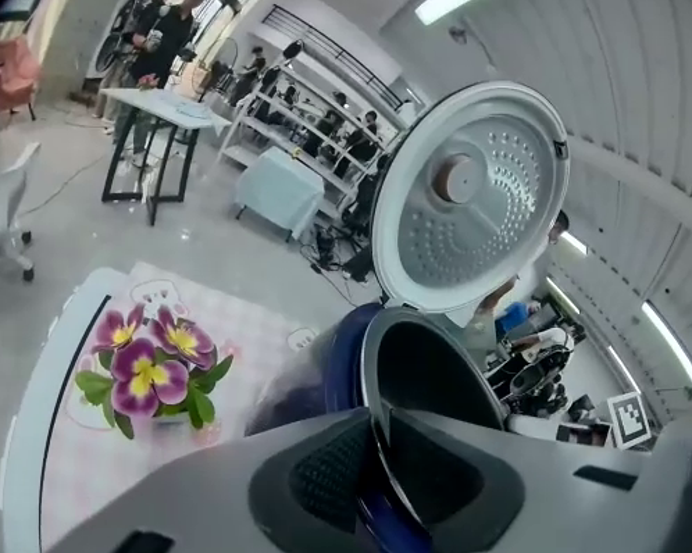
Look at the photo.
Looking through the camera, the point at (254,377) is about 288 millimeters away.
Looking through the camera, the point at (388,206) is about 160 millimeters away.
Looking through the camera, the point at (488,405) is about 189 millimeters away.
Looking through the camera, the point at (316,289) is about 1943 millimeters away.
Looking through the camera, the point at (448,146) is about 144 millimeters away.
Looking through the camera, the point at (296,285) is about 1811 millimeters away.
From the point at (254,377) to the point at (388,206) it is 295 millimeters.
